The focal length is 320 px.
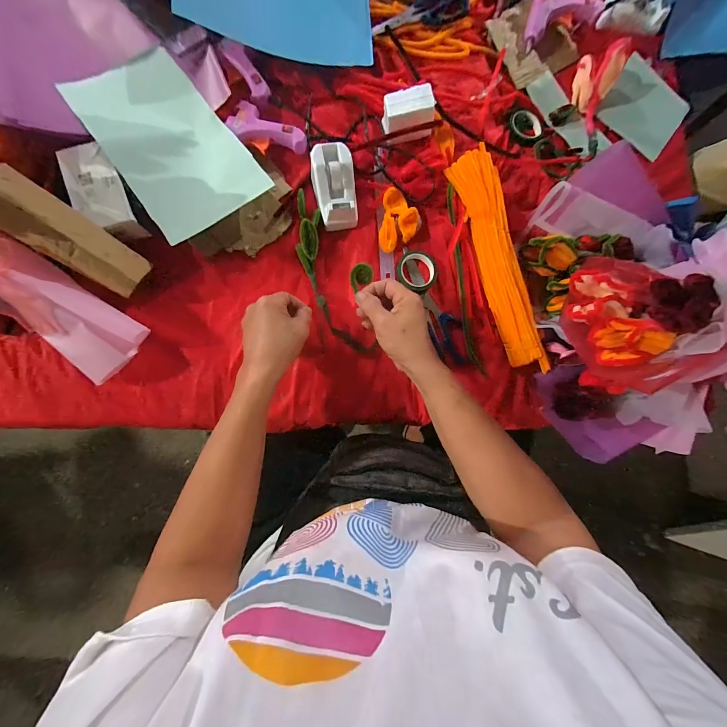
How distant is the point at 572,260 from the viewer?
1.473 feet

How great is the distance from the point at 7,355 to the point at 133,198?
0.250 meters

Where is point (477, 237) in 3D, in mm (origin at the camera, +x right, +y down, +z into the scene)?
(160, -177, 450)

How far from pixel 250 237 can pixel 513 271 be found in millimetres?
358

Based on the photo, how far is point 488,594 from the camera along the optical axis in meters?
0.228

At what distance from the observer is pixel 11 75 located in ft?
1.249

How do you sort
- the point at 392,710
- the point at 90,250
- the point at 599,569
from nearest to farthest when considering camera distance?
the point at 392,710 < the point at 599,569 < the point at 90,250

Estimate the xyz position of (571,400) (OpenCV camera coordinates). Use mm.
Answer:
(292, 52, 450)

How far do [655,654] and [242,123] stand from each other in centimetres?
64.7

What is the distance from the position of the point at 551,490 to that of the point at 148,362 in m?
0.489

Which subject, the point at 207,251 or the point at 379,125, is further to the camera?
the point at 379,125

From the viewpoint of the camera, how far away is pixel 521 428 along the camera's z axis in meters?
0.475

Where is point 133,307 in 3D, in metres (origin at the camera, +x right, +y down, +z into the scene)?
(-0.279, -0.068, 0.388)

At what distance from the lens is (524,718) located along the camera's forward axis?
16.4cm

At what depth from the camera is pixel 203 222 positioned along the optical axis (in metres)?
0.403

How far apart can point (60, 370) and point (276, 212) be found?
0.339 m

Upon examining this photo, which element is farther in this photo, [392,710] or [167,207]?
[167,207]

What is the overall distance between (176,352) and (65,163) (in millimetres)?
248

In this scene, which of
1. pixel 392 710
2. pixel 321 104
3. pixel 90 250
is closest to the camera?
pixel 392 710

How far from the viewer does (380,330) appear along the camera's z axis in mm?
357

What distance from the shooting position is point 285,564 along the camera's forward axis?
9.67 inches

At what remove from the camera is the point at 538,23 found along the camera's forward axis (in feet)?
1.608
